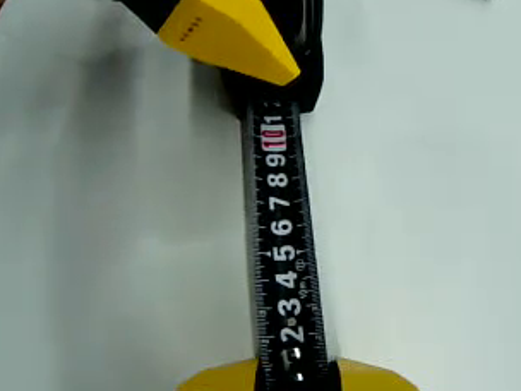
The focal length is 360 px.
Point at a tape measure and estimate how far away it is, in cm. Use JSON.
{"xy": [290, 336], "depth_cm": 11.3}
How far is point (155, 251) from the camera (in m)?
0.141
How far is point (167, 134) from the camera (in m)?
0.163
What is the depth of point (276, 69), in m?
0.118
